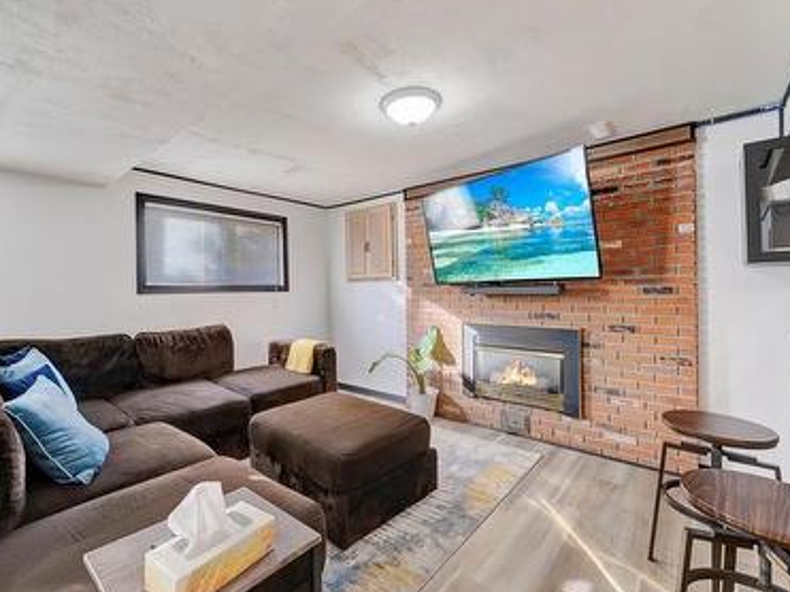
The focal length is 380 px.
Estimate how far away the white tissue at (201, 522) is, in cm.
95.2
